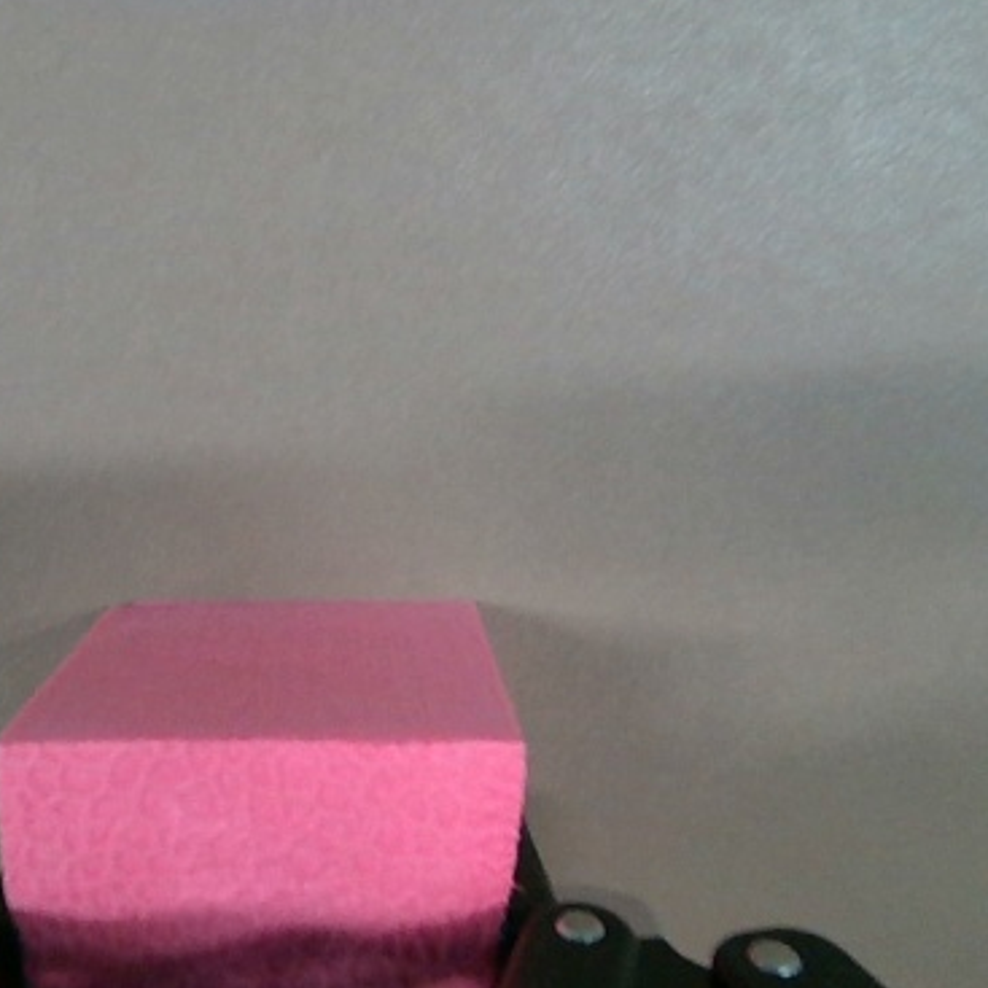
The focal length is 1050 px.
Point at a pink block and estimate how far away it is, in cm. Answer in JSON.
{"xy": [259, 800], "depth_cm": 11.4}
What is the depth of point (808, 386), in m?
0.166
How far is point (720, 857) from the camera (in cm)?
17.6
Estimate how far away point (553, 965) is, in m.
0.106
